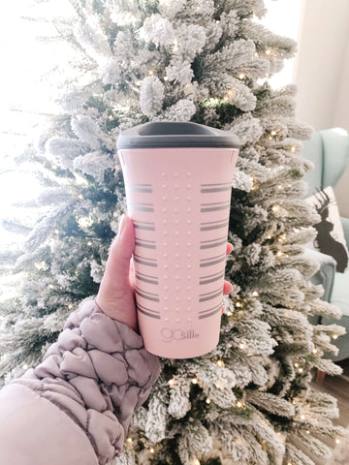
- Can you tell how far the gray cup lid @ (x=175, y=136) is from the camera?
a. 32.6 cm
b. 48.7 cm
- a.
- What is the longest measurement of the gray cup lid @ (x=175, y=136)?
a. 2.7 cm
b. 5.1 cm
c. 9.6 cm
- c.
